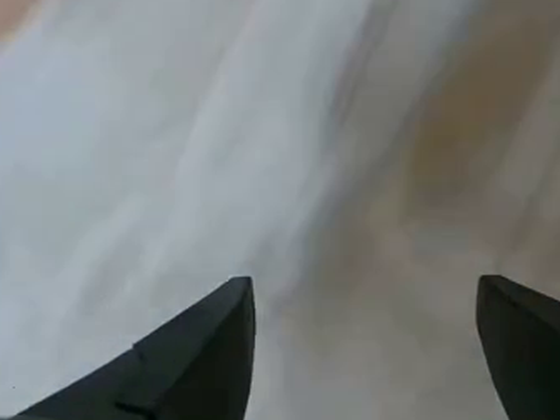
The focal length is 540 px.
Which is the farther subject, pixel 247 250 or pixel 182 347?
pixel 247 250

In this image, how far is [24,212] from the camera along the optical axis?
21.7cm

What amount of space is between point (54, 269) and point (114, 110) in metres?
0.071

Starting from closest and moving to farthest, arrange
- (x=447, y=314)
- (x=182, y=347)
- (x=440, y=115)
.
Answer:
(x=182, y=347) → (x=447, y=314) → (x=440, y=115)

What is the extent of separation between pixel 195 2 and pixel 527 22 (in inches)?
5.79

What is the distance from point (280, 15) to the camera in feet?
0.789

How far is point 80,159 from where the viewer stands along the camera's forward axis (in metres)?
0.224

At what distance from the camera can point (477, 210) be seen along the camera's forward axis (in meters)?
0.190

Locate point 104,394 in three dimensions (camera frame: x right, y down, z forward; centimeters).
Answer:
(-2.0, 2.1, 6.2)

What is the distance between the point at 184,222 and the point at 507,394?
13.9 centimetres

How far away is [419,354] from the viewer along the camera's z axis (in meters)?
0.172

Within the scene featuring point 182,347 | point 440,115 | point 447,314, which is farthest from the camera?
point 440,115

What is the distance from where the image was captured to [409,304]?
0.179 meters

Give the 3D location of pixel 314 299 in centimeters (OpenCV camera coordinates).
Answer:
(1.2, 3.1, 18.5)

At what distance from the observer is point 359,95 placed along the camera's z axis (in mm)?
217

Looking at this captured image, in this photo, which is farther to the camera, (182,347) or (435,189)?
(435,189)

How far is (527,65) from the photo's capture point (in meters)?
0.213

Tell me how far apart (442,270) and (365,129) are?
64mm

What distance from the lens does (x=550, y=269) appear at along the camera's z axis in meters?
0.177

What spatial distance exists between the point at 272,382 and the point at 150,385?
0.118 metres

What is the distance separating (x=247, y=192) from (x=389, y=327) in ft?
0.239

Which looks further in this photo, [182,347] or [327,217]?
[327,217]

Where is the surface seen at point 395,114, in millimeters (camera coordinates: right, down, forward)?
(46, -38, 211)
